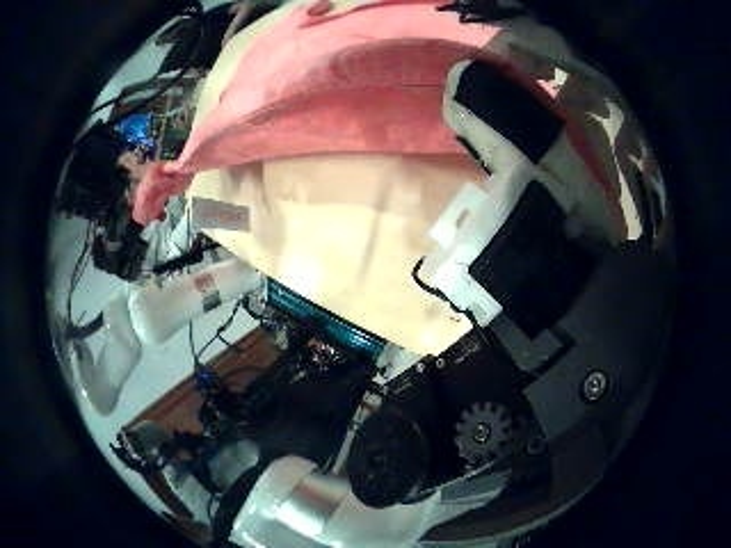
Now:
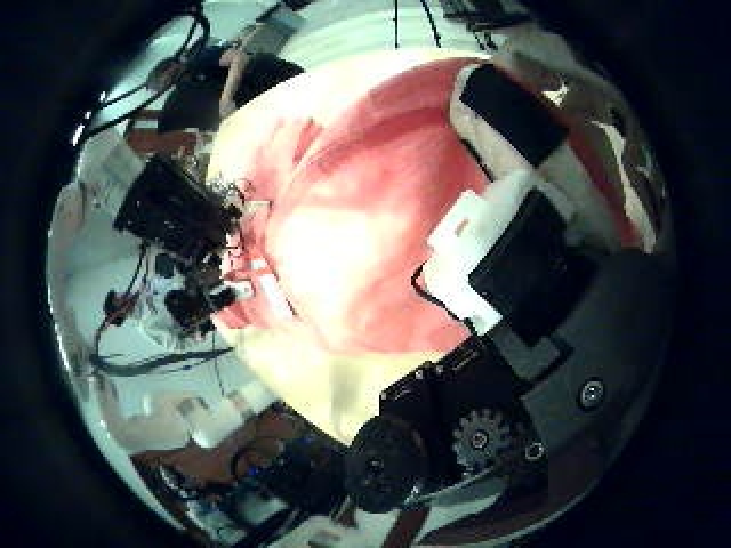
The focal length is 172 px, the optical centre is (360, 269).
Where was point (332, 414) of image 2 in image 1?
[321, 235]
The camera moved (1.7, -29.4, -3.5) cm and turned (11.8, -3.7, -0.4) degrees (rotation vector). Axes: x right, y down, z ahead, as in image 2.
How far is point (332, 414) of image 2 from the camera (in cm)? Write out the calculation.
In image 1: (321, 235)
Lens distortion: too large to triangulate
Depth ~ 28.2 cm
